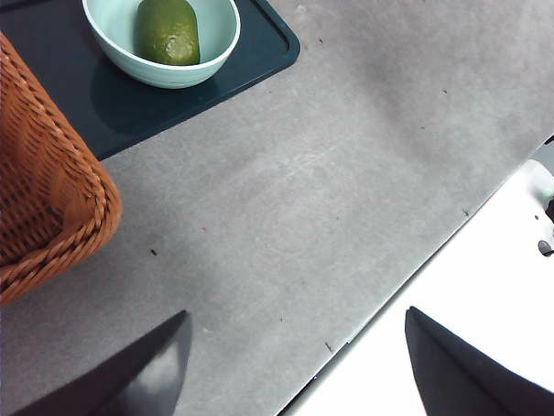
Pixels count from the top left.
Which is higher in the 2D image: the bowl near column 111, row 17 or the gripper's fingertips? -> The bowl near column 111, row 17
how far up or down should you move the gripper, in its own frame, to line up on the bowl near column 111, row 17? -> Up by 10.8 centimetres
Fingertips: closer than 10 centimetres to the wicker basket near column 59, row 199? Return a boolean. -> False
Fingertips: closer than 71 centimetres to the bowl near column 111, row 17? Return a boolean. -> True
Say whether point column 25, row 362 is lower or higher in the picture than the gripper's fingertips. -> Lower
